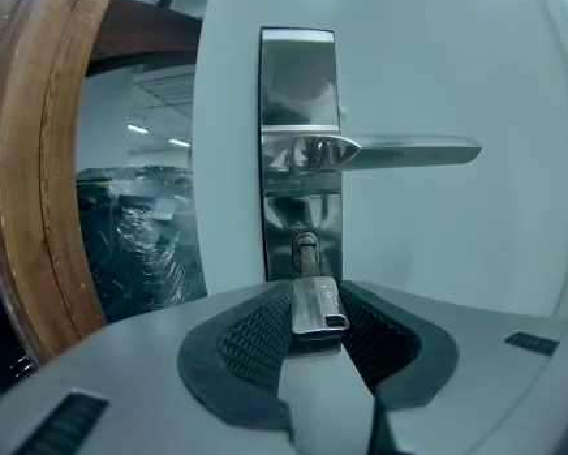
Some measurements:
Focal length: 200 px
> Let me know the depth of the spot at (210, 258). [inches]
6.5in
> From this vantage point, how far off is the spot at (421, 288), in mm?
183mm
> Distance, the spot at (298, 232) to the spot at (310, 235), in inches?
0.4in
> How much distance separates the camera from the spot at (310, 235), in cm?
15.4cm
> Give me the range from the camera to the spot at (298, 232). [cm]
15.6cm
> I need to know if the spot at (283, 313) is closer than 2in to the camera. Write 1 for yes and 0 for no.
0
